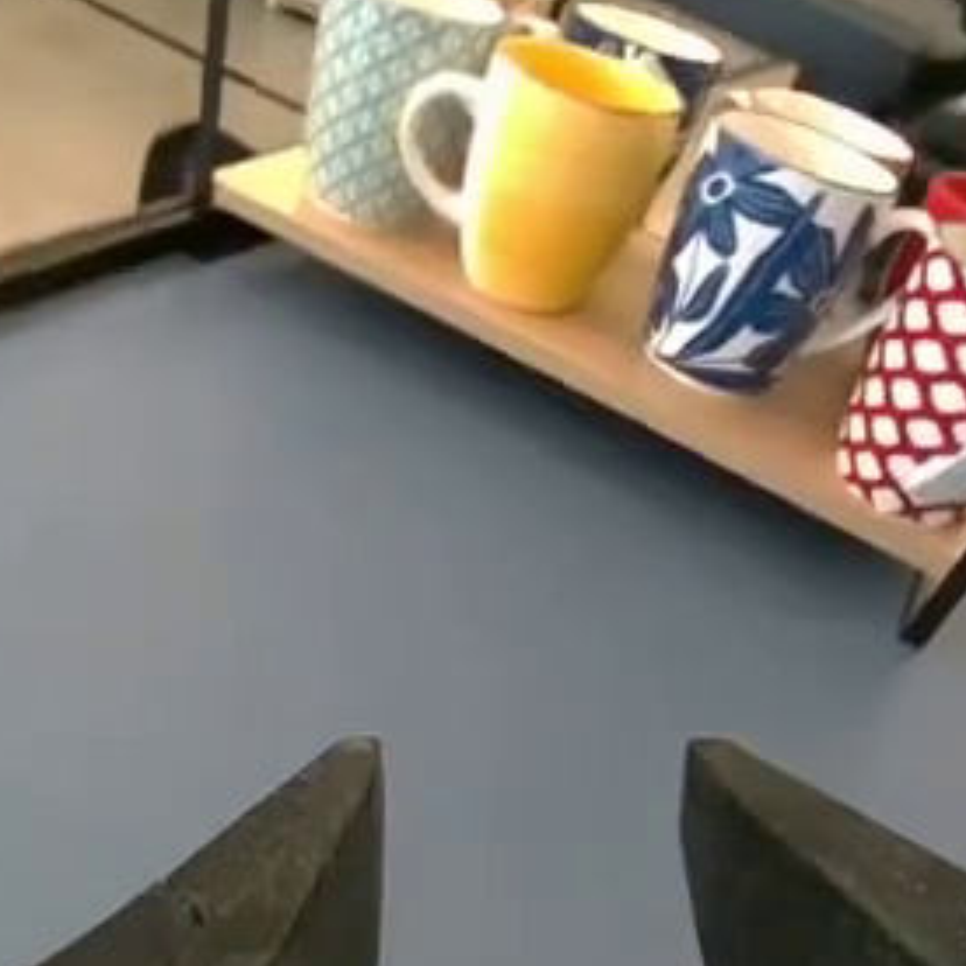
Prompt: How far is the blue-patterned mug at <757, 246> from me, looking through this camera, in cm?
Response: Close to 47.0 centimeters.

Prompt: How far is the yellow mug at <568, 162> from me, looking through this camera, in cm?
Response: Close to 48.1 centimeters.

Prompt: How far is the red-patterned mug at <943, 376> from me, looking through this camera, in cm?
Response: Close to 42.8 centimeters.

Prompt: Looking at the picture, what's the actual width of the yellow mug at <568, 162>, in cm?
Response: About 11.7 centimeters, judging by the image.

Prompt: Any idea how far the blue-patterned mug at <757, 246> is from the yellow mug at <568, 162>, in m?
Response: 0.087 meters or so.

